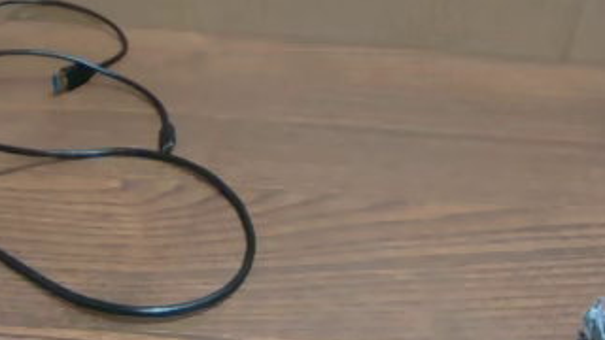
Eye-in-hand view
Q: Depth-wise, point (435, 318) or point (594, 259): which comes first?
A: point (435, 318)
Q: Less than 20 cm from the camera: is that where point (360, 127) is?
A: no
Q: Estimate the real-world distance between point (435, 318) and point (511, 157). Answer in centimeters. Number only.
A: 19
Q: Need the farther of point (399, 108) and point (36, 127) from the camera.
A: point (399, 108)
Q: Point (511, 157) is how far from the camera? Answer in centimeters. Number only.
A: 47
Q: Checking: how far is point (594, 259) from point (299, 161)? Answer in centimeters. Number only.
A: 20
